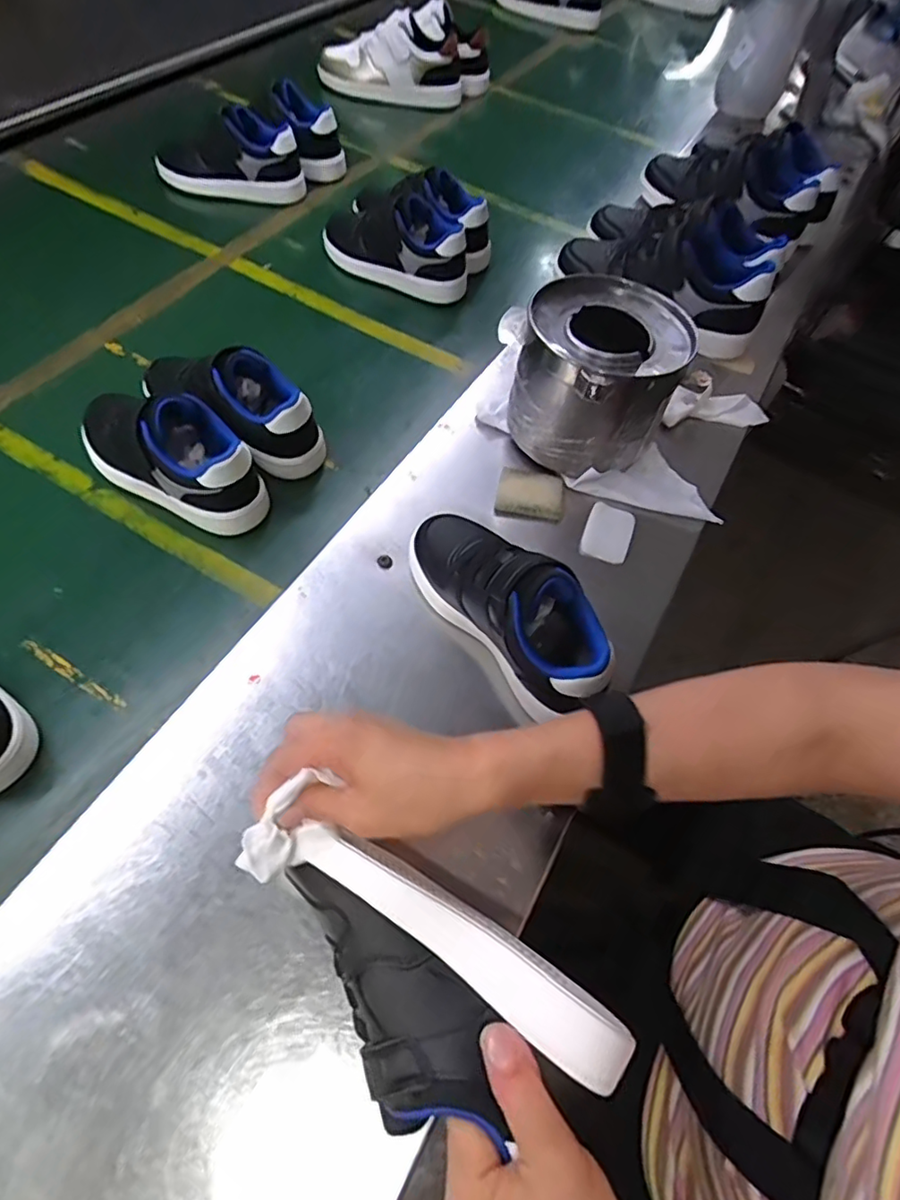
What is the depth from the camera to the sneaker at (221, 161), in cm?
75.8
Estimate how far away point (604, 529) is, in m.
0.521
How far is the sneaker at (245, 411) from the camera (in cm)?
52.9
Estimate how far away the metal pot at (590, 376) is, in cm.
53.1
